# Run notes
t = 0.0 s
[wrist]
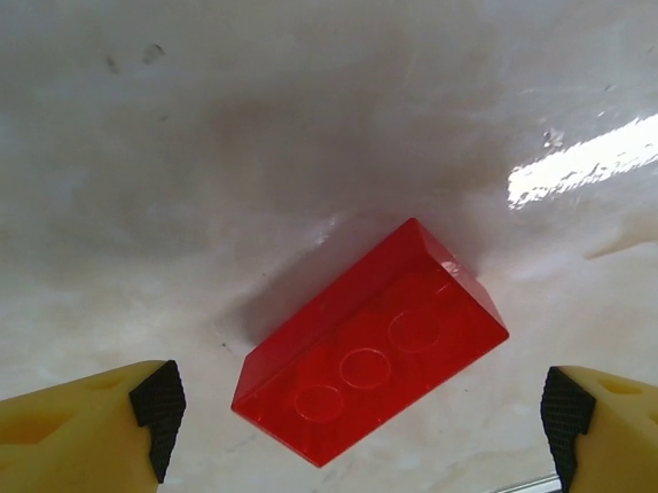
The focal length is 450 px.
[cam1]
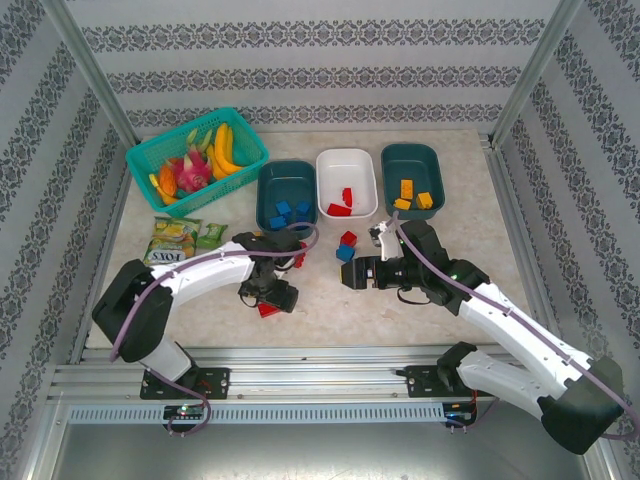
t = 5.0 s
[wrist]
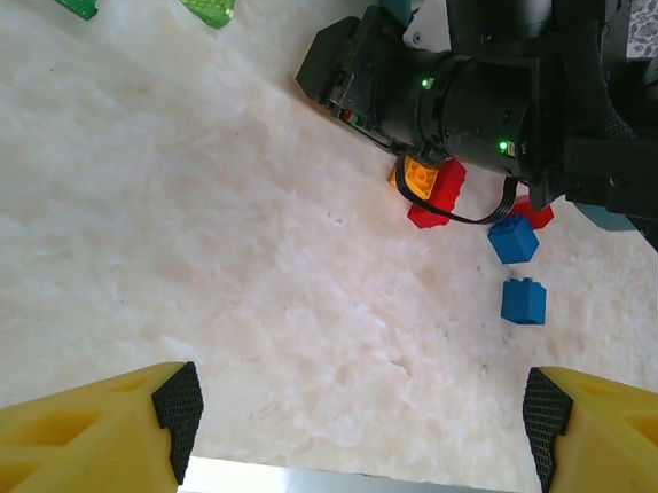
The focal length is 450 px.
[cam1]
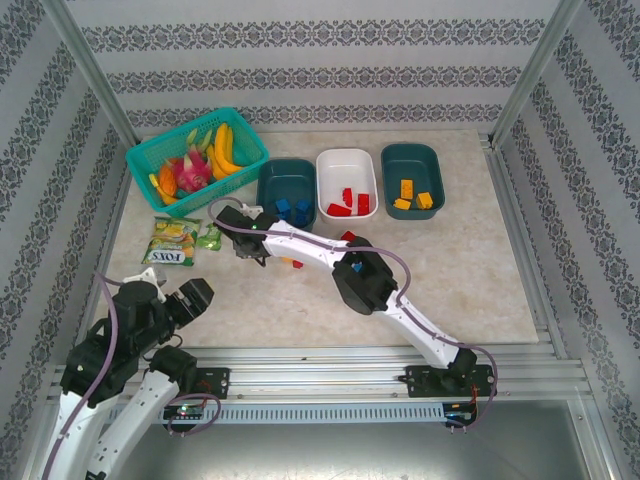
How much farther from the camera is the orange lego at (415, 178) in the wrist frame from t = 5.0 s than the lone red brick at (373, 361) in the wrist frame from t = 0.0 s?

27.8 centimetres

